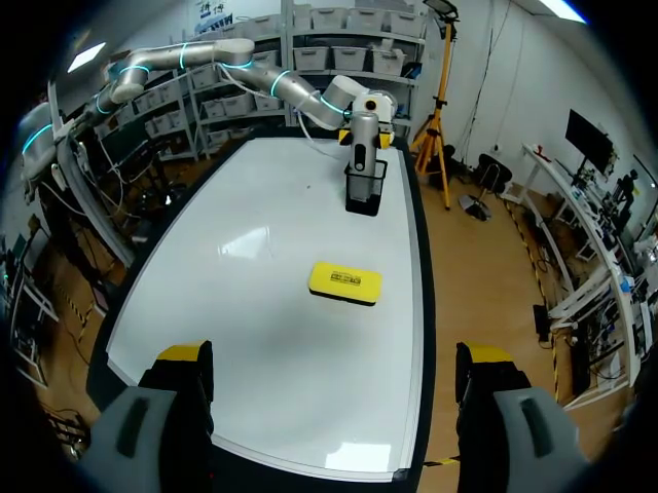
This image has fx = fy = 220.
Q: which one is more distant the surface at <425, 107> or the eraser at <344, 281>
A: The surface at <425, 107>
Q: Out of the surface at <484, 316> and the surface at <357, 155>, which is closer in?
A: The surface at <357, 155>
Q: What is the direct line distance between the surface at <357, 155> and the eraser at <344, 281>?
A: 8.9 inches
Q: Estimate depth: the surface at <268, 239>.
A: 16.3 inches
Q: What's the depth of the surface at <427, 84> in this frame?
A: 64.7 inches
